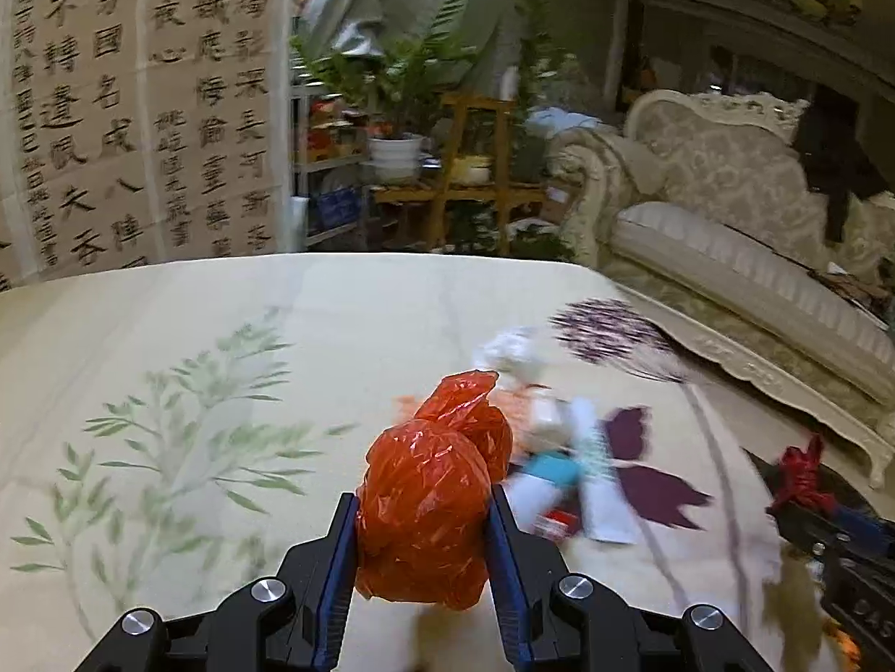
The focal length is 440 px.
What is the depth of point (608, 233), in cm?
142.8
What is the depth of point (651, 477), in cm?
22.6
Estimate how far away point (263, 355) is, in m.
0.290
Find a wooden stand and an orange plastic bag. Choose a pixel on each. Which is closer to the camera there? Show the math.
Wooden stand: pixel (508, 194), depth ≈ 119.1 cm
Orange plastic bag: pixel (424, 492), depth ≈ 10.8 cm
Comparison: 10.8 < 119.1
Closer: orange plastic bag
